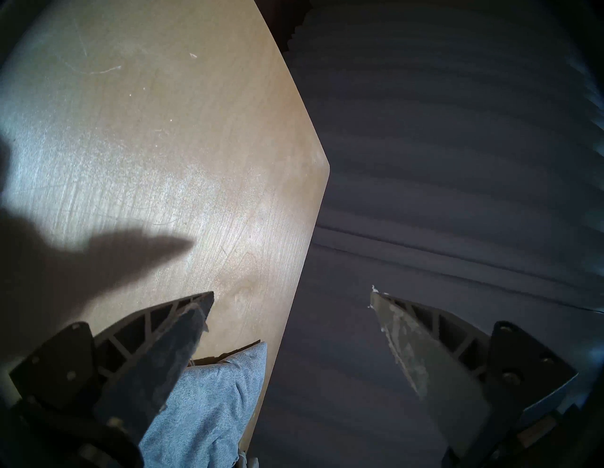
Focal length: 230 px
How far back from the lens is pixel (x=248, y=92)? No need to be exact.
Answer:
It's 8 in away.
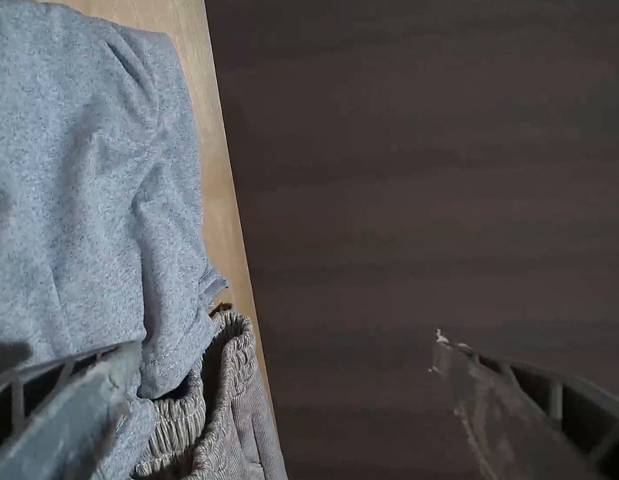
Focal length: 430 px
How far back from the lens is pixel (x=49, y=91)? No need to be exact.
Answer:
It's 7 in away.
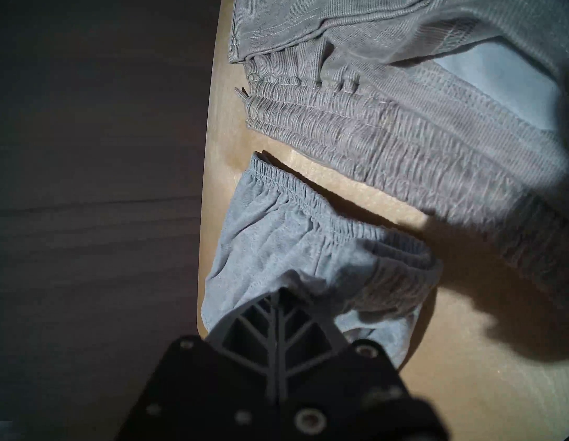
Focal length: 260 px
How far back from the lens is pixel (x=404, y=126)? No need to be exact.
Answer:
It's 5 in away.
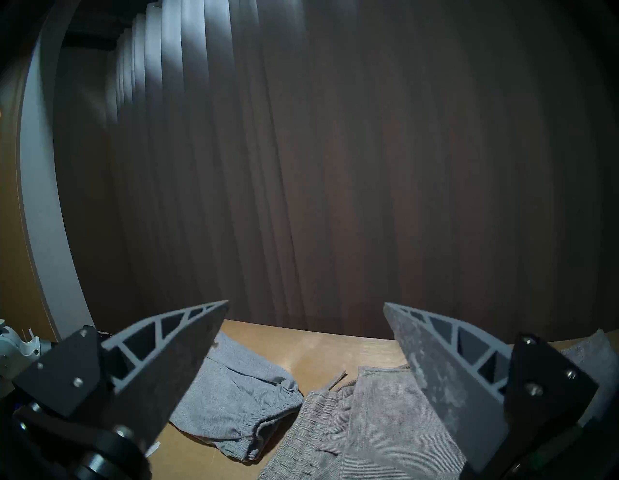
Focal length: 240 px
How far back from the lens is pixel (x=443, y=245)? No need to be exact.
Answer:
It's 32 in away.
